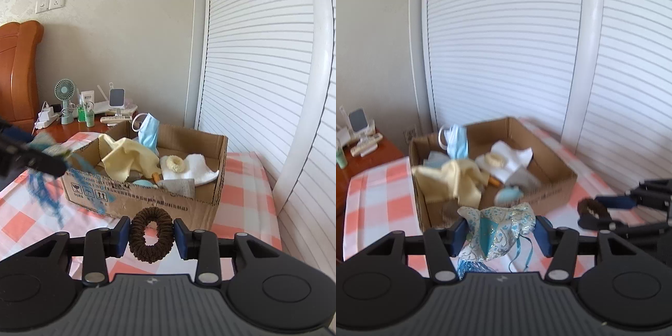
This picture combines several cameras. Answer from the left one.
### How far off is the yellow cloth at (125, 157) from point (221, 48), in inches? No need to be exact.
27in.

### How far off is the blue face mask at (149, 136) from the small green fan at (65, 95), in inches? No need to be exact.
25in.

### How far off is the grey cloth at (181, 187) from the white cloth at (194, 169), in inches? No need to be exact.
3in.

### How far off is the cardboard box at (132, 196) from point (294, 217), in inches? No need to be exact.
13in.

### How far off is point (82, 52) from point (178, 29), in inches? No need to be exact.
20in.

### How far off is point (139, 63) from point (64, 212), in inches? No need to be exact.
35in.

